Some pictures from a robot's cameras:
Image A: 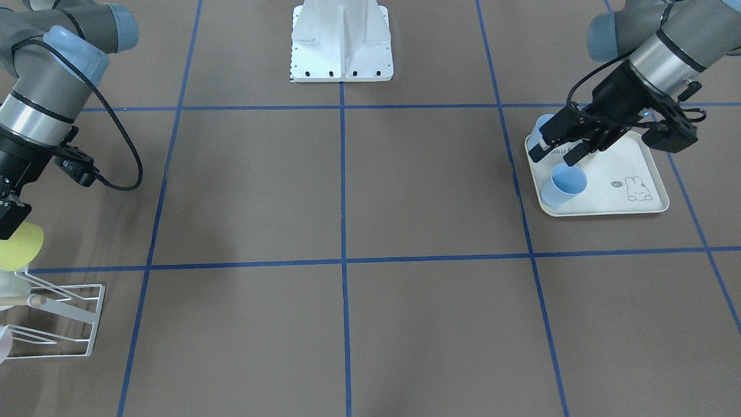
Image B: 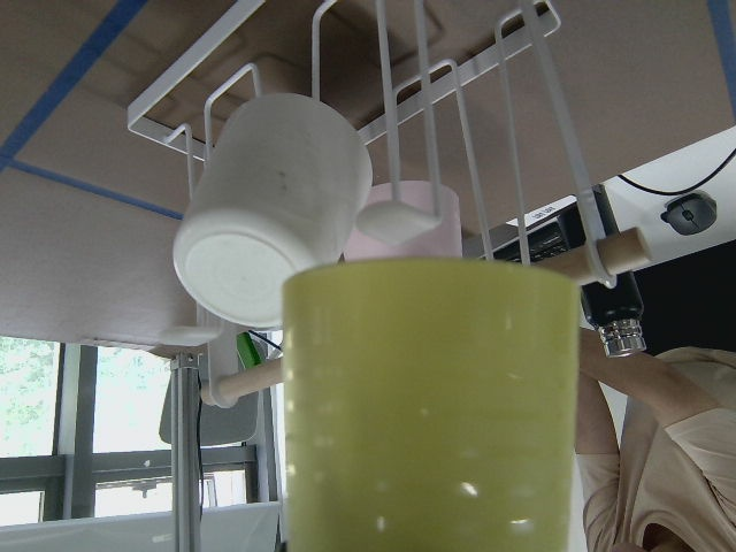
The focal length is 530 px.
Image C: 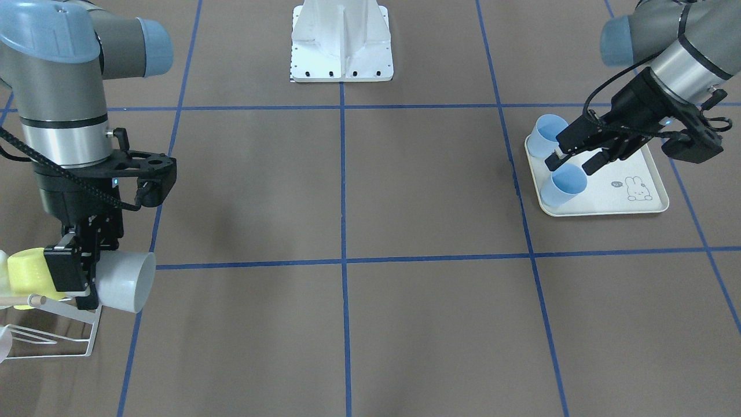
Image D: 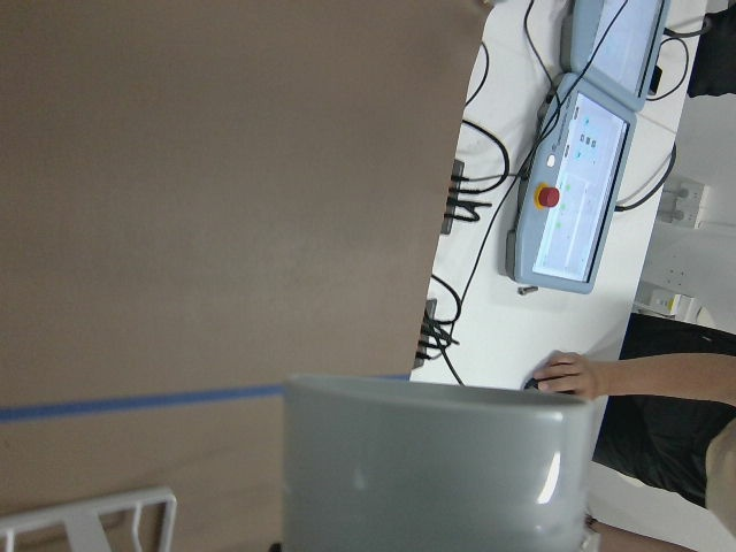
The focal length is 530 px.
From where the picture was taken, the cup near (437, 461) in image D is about 12.5 centimetres away.
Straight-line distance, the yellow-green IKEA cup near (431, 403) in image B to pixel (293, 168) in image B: 12.2 centimetres.
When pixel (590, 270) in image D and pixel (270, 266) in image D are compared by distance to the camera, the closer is pixel (270, 266) in image D.
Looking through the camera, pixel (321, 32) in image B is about 28.9 centimetres away.
